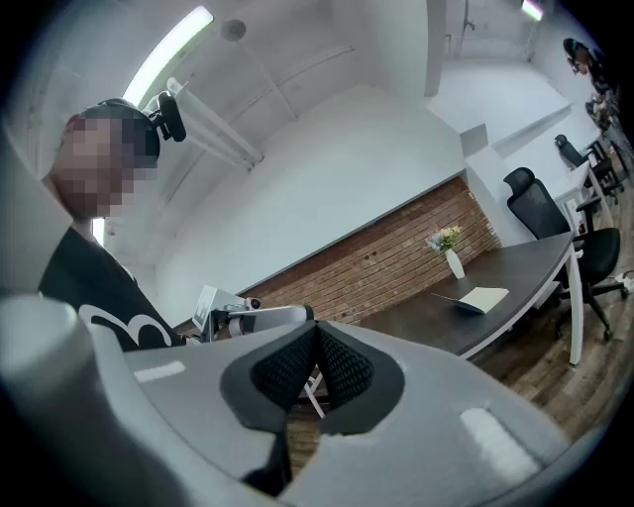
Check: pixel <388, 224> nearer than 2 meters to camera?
yes
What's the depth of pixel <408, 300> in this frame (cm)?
95.8 centimeters
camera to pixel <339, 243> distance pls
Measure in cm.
126.3 centimeters
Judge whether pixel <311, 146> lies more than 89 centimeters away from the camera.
yes
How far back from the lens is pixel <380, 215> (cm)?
104.4 centimeters
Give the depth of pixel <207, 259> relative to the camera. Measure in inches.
67.8 inches
